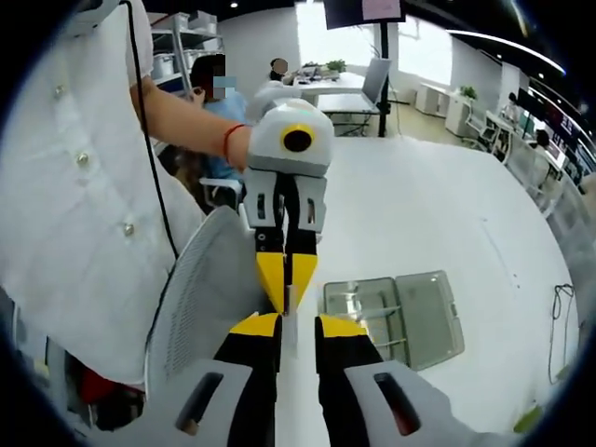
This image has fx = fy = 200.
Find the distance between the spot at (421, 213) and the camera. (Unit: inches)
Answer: 16.7 inches.
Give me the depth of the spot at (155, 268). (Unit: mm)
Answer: 178 millimetres.
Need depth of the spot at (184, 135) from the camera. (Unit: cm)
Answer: 25.9 centimetres.
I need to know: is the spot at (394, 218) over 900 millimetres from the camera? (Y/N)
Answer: N.
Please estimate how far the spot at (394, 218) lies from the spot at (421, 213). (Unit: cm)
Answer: 8.4 centimetres.
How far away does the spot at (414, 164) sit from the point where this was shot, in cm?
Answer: 57.1 centimetres.
